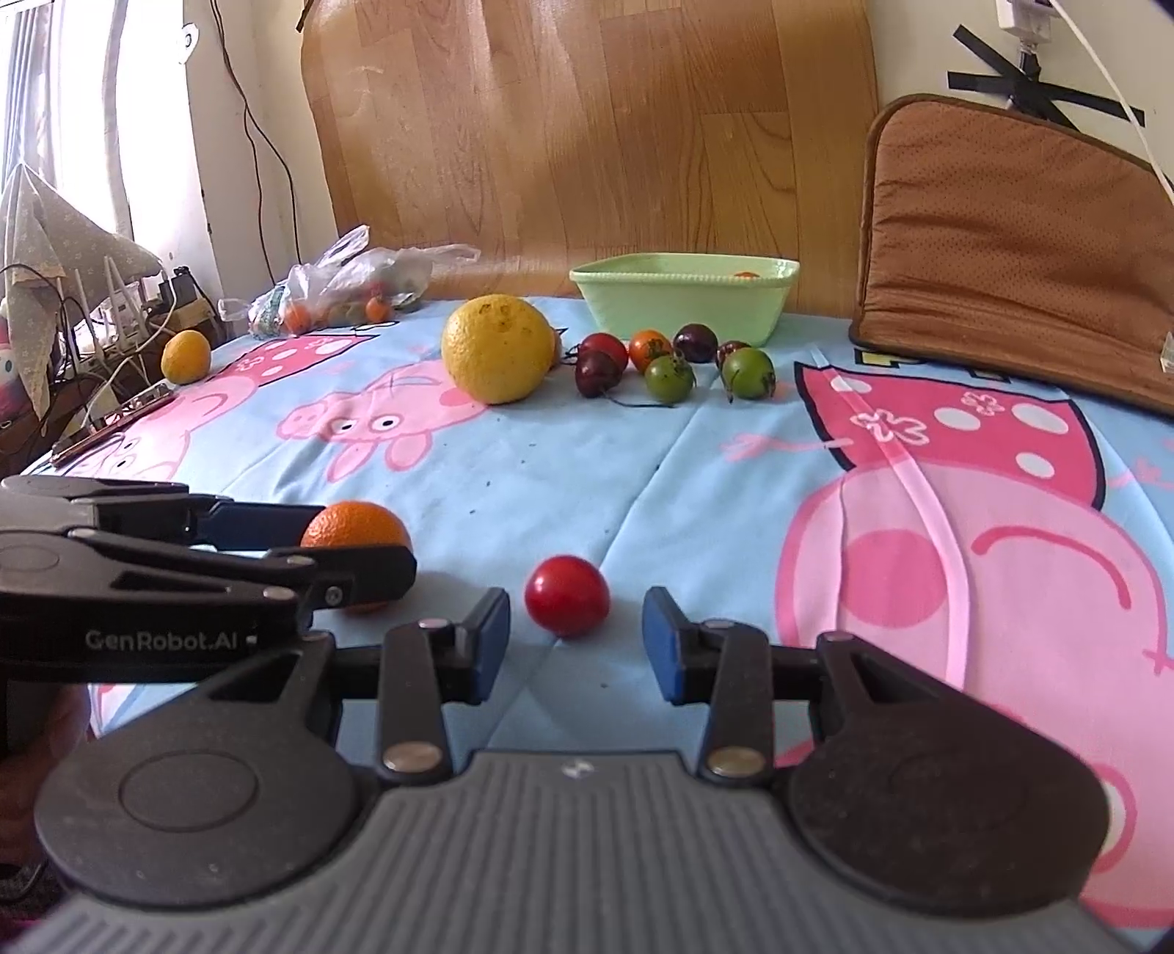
Would an on-camera flash light the red tomato at x=569, y=601 more strongly than the large yellow fruit at x=495, y=343?
Answer:
yes
If the large yellow fruit at x=495, y=343 were used as a stand-in for the size of the red tomato at x=569, y=601, would that underestimate or overestimate the size of the red tomato at x=569, y=601?
Answer:
overestimate
Of the red tomato at x=569, y=601 and the large yellow fruit at x=495, y=343, is the large yellow fruit at x=495, y=343 the one that isn't nearer the camera?
Answer:
yes
In a top-to-bottom list of what's in the photo, would the large yellow fruit at x=495, y=343 be placed after the red tomato at x=569, y=601?
Answer:
no
